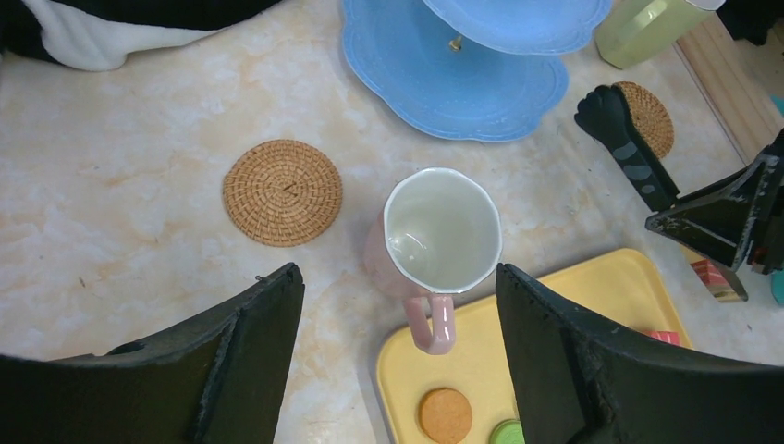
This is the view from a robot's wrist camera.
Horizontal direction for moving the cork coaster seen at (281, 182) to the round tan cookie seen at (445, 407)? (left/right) right
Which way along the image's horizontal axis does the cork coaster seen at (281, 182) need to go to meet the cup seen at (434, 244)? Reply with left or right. right
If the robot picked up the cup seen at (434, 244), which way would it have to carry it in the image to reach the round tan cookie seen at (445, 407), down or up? down
